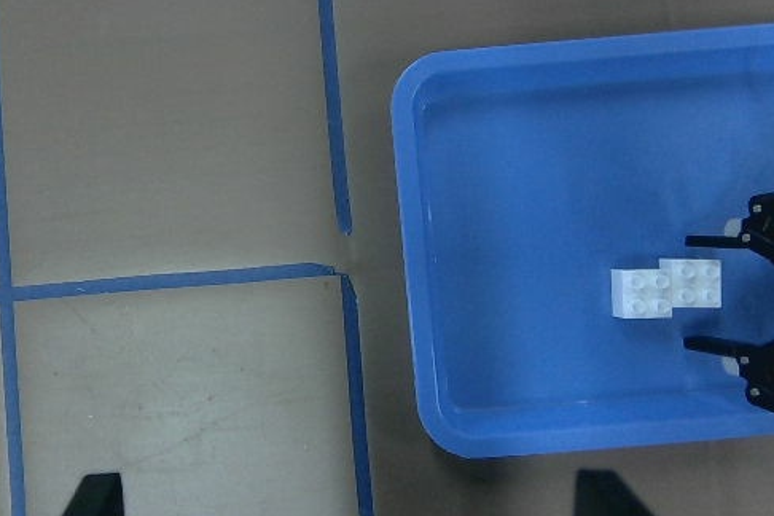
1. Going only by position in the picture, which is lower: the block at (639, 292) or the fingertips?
The fingertips are lower in the picture.
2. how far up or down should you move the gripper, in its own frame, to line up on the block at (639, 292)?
Shift 3.1 cm down.
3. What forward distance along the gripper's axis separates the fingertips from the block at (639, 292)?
33.0 cm or so.
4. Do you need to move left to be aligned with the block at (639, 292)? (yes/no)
no
